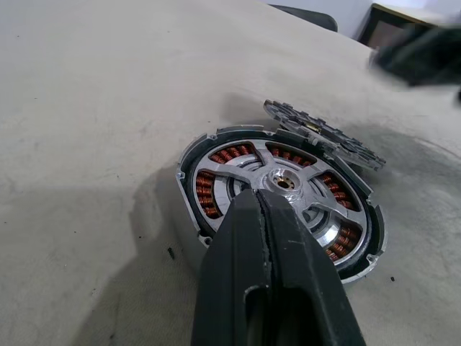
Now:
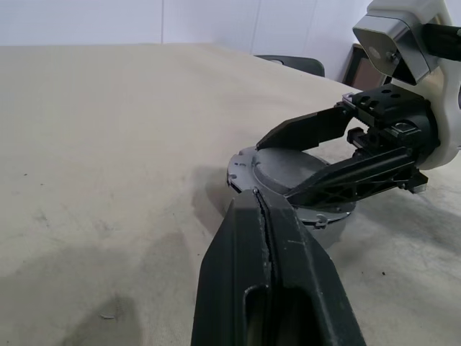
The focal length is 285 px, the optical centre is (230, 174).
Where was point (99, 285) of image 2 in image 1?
[39, 241]
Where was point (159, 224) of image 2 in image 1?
[120, 177]
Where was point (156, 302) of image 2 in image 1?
[104, 264]
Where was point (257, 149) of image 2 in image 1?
moved
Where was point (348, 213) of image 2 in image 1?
moved
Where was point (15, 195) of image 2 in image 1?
out of view
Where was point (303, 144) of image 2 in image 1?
moved
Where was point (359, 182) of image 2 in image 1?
moved
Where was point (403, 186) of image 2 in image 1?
moved
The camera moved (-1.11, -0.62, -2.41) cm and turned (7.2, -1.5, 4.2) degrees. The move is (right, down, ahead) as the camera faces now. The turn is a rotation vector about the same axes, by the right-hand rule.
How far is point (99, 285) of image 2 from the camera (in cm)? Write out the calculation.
Same point in image 1: (39, 241)
Lens distortion: small
Without the rotation = (39, 241) rotated by (-7.2, 1.5, -4.2) degrees = (49, 293)
Parallax in x = 49 - 99 = -50 px
Pixels from centre = 49 - 230 = -181 px
Depth = (focal length * move right - pixels from centre * move ahead) / parallax = (285 * (-1.11) - (-181) * (-2.41)) / (-50) = (-316.35 - 436.21) / (-50) = -752.56 / (-50) = 15.1 cm
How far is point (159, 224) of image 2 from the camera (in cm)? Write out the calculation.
Same point in image 1: (120, 177)
Lens distortion: small
Without the rotation = (120, 177) rotated by (-7.2, 1.5, -4.2) degrees = (129, 221)
Parallax in x = 129 - 159 = -30 px
Pixels from centre = 129 - 230 = -101 px
Depth = (focal length * move right - pixels from centre * move ahead) / parallax = (285 * (-1.11) - (-101) * (-2.41)) / (-30) = (-316.35 - 243.41) / (-30) = -559.76 / (-30) = 18.7 cm
